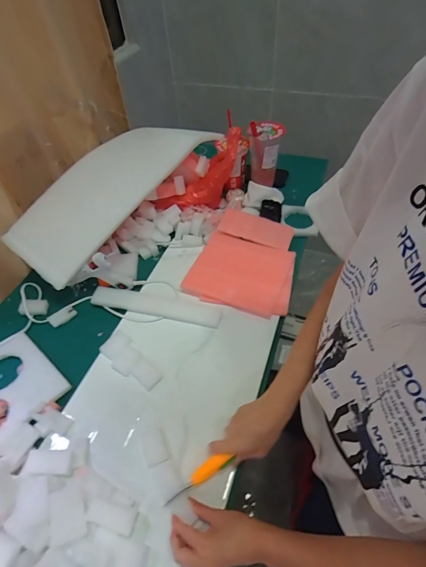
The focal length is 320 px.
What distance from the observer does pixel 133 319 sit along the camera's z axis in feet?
2.098

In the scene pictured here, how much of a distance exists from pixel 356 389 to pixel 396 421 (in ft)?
0.177

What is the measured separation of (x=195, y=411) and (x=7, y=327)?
42.8 cm

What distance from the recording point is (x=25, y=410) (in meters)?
0.519

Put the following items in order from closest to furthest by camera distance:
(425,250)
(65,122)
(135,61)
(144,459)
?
(425,250), (144,459), (65,122), (135,61)

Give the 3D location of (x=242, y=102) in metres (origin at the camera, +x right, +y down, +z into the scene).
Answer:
(0.118, -0.716, 1.255)

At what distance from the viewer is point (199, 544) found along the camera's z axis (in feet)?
1.236

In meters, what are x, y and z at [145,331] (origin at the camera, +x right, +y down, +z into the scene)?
(-0.132, 0.094, 0.618)

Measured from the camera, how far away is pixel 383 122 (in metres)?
0.262

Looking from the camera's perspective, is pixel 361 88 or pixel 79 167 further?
pixel 361 88

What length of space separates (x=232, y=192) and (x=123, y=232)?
31.1 cm

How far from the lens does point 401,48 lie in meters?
1.079

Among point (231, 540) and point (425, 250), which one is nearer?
point (425, 250)

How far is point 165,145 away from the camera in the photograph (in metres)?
0.713

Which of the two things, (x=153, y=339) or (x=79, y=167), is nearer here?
(x=153, y=339)

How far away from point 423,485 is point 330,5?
51.35 inches

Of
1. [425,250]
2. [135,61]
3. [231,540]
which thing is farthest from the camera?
[135,61]

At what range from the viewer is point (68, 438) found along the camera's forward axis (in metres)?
0.504

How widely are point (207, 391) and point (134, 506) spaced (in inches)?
7.59

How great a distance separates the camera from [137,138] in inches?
29.06

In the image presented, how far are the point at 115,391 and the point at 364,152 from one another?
0.501 meters

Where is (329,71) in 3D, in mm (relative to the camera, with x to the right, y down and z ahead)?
(412, -749, 1121)

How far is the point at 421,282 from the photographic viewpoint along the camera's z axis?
22.1 cm
